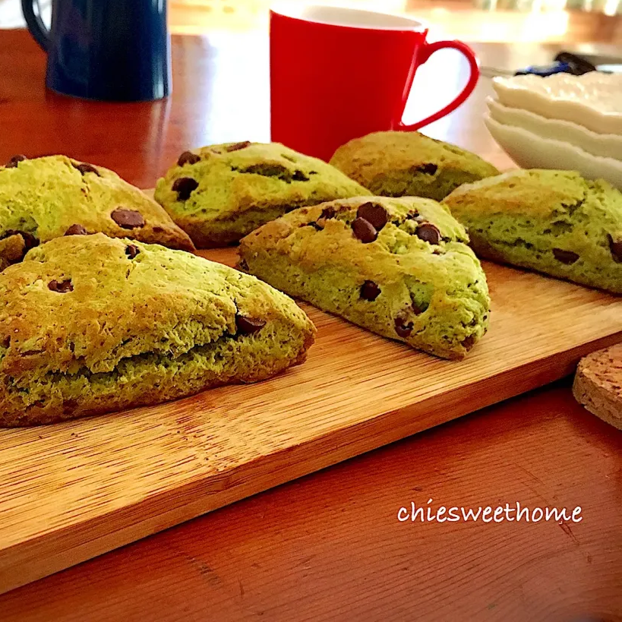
Give your best guess for how wide the red mug handle near (462, 93) is.
0.034 m

Longest visible extent of the red ceramic mug near (346, 74)?
0.111 m

What's the distance from my viewpoint to the red mug handle near (462, 93)?
0.674 m

Estimate how far from the lens the blue ceramic mug near (102, 27) is.
0.696 m

